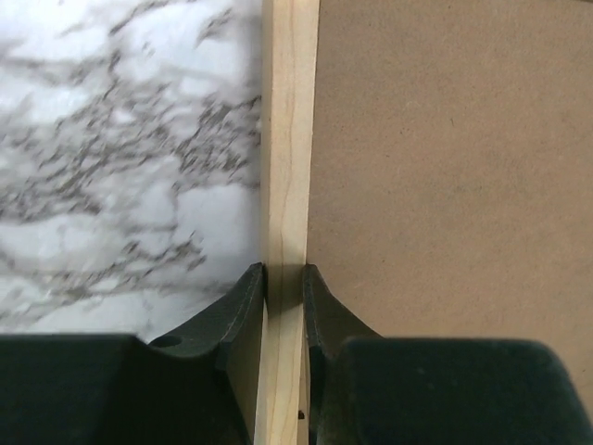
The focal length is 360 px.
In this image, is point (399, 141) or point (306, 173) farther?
point (399, 141)

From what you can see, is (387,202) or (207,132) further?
(387,202)

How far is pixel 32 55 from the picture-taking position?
0.355 feet

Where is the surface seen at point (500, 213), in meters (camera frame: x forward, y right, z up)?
(0.185, 0.103, 0.007)

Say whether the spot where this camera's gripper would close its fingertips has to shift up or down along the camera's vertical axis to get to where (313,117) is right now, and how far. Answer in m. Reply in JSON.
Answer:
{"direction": "up", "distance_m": 0.062}

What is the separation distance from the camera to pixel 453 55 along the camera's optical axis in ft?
0.507

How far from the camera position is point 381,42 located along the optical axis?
0.471 feet

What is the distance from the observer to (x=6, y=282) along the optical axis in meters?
0.127

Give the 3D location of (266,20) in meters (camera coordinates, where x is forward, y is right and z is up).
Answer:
(0.120, -0.011, 0.069)

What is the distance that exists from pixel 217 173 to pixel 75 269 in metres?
0.063

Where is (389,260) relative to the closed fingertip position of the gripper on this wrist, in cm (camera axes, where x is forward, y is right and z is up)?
(2.6, 5.0, 0.3)

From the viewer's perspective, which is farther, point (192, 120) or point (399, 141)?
point (399, 141)

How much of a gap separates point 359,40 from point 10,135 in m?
0.125

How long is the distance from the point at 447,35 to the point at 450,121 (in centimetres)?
3.6

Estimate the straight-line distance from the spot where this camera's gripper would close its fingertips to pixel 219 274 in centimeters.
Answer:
2.7

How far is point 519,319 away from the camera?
0.697 ft

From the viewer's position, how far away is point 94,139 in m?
0.121

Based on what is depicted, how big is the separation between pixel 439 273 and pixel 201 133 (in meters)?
0.134

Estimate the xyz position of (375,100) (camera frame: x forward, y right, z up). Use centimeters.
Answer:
(15.0, 3.2, 5.2)

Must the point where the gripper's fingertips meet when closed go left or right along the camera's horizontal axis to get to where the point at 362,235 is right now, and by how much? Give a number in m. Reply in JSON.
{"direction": "right", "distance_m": 0.036}

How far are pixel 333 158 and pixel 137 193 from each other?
7.7 centimetres

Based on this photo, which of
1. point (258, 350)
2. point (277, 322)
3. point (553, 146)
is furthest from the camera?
point (553, 146)

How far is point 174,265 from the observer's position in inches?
5.69

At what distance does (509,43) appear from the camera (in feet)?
0.518

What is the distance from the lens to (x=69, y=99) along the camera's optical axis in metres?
0.115

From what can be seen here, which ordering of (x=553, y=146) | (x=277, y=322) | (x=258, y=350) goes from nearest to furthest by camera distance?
(x=258, y=350), (x=277, y=322), (x=553, y=146)
